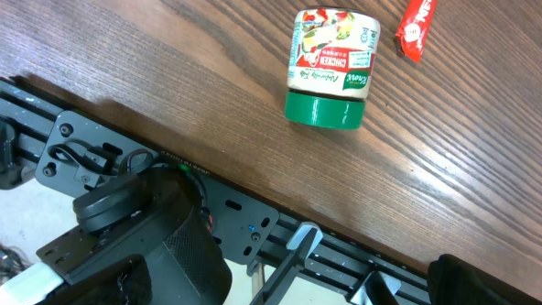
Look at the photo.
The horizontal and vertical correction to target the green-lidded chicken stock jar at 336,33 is 3.0 cm to the right and 6.4 cm up.
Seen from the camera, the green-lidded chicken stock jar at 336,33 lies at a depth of 20.7 cm.
